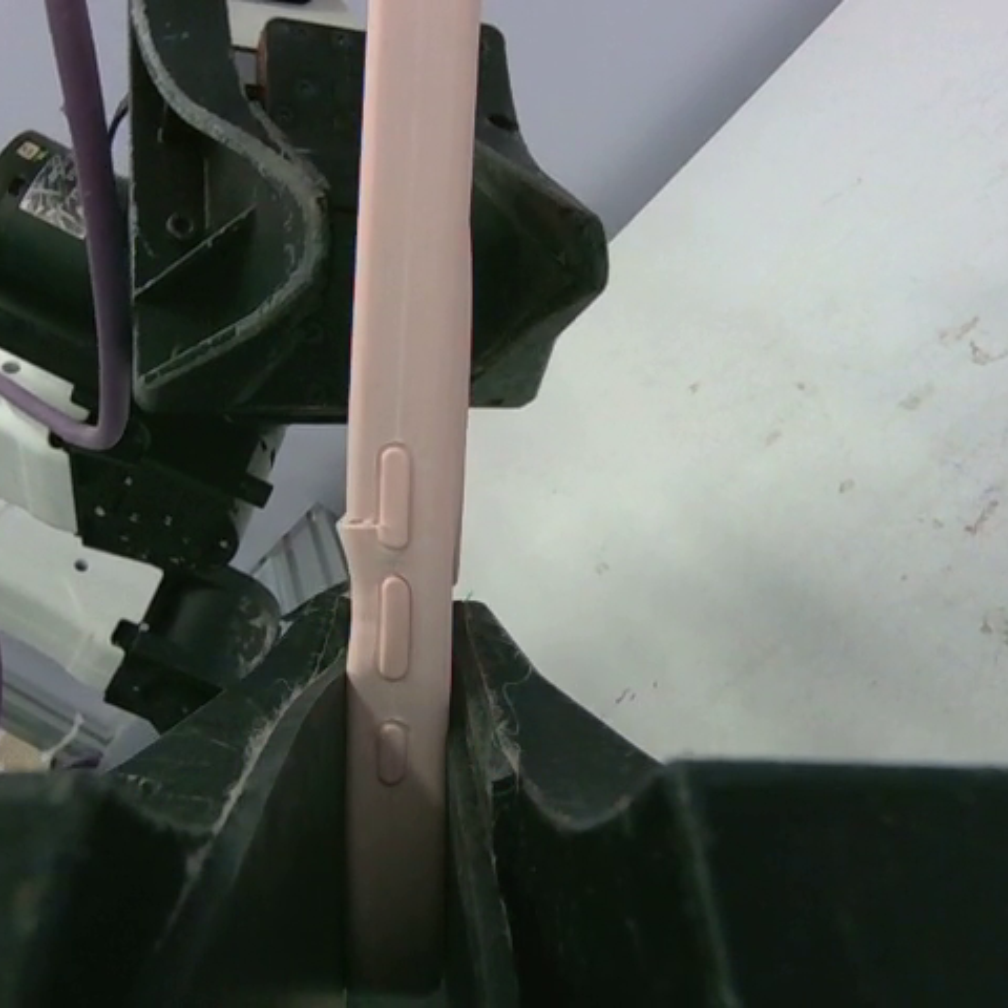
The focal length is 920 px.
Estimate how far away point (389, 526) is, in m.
0.10
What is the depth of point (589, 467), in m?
0.53
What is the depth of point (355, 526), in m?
0.10
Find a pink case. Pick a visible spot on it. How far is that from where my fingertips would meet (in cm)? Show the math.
Where the fingertips would meet: pixel (399, 614), depth ≈ 14.9 cm
Pink case: pixel (414, 271), depth ≈ 9.7 cm
Ahead = object depth − fingertip depth = 9.7 − 14.9 = -5.2 cm
Right of the fingertips ≈ 0.3 cm
Down from the fingertips ≈ -4.3 cm
Distance = √(ahead² + right² + down²) = √((-5.2)² + 0.3² + (-4.3)²) = 6.8 cm
